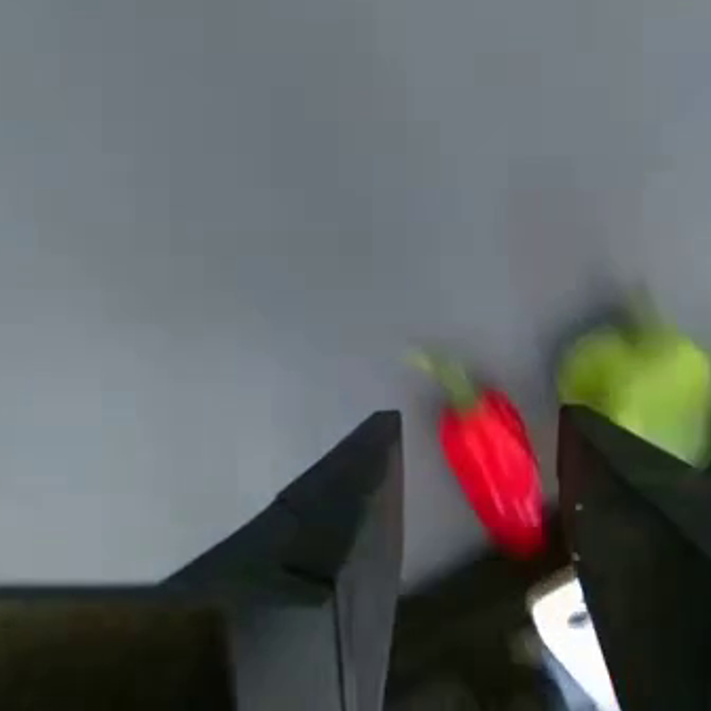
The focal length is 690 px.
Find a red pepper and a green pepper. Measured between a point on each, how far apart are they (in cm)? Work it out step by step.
Red pepper: pixel (494, 477), depth ≈ 14.9 cm
Green pepper: pixel (640, 392), depth ≈ 13.3 cm
Offset in the image plane ≈ 3.3 cm
Depth offset = 14.9 − 13.3 = 1.6 cm
Total distance = √(offset in the image plane² + depth offset²) = √(3.3² + 1.6²) = 3.7 cm
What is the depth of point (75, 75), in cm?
9.5
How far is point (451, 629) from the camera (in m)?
0.17
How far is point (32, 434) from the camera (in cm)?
12.5
